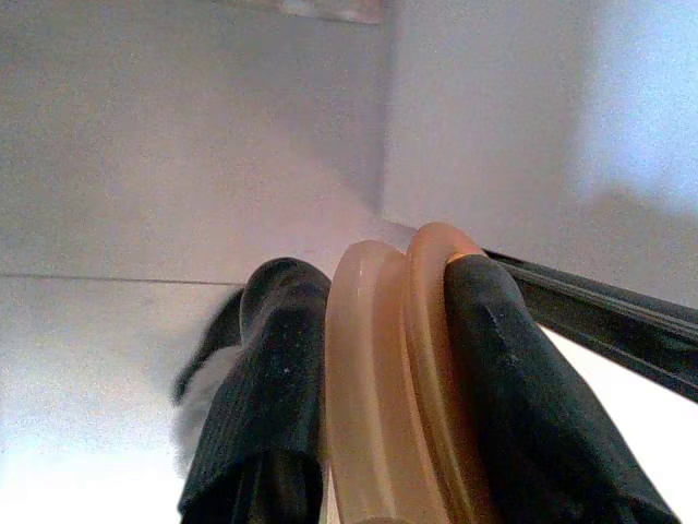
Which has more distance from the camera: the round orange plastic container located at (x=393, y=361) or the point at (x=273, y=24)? the point at (x=273, y=24)
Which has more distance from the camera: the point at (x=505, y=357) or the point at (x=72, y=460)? the point at (x=72, y=460)
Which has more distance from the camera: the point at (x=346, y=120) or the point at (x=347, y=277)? the point at (x=346, y=120)
